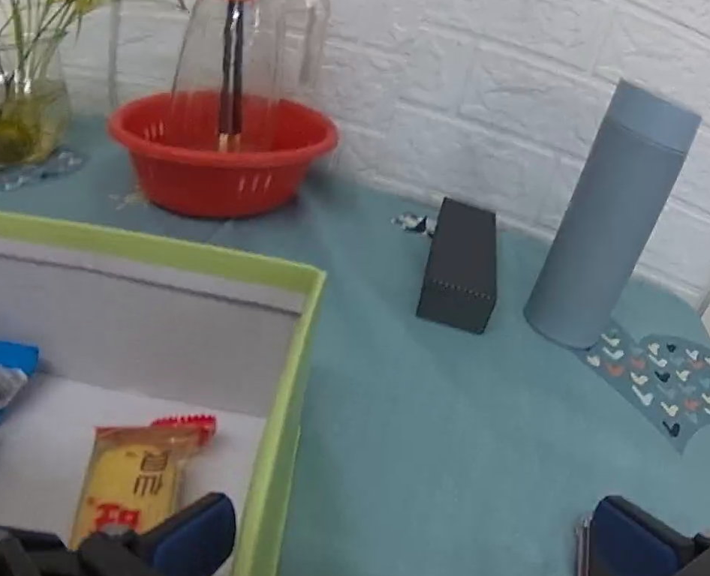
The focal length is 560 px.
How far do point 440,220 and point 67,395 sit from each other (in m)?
0.29

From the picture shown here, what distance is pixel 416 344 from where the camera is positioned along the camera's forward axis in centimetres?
33.8

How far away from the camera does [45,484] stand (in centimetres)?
20.4

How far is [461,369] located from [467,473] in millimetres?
80

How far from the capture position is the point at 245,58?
42.3 centimetres

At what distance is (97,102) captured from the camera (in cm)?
56.8

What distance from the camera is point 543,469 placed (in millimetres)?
267

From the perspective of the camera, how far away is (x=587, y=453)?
282mm

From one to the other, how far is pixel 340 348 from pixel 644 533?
0.24 meters

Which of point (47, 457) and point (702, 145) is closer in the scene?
point (47, 457)

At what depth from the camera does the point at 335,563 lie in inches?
8.09

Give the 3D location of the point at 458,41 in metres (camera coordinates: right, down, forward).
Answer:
(0.083, -0.216, 0.446)

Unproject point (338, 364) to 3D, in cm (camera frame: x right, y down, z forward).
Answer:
(-0.9, 4.3, 31.0)

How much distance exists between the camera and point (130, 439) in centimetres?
21.2

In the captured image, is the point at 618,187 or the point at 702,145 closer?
the point at 618,187

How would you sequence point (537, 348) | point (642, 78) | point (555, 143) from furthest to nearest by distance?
point (555, 143) → point (642, 78) → point (537, 348)

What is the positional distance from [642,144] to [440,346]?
0.18 meters

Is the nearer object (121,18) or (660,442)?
(660,442)

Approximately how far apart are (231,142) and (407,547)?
355 millimetres

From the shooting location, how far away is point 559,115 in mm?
451

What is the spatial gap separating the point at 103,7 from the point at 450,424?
0.55 m

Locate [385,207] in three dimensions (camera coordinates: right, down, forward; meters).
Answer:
(0.026, -0.072, 0.497)

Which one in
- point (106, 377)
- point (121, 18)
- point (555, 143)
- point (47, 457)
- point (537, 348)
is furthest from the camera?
point (121, 18)
